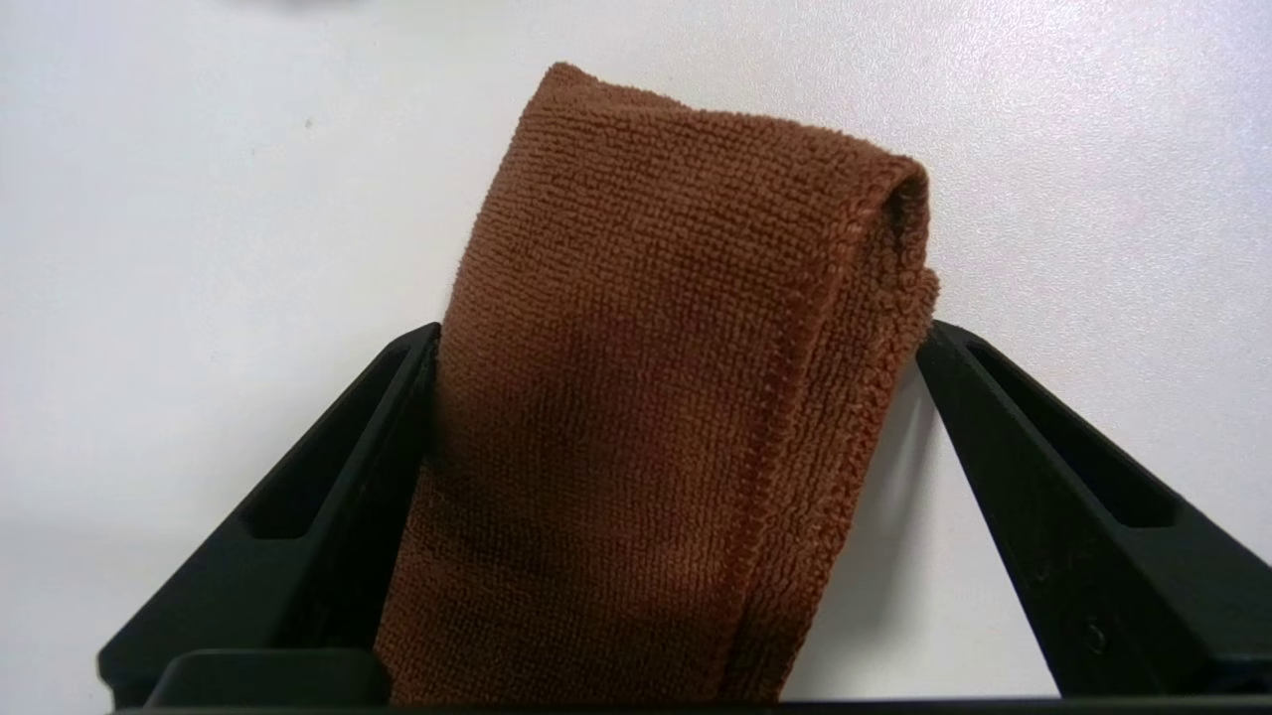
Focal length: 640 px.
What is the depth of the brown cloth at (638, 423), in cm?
10.1
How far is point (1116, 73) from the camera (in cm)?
12.3
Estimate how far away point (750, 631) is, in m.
0.097
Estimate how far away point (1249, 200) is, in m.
0.122
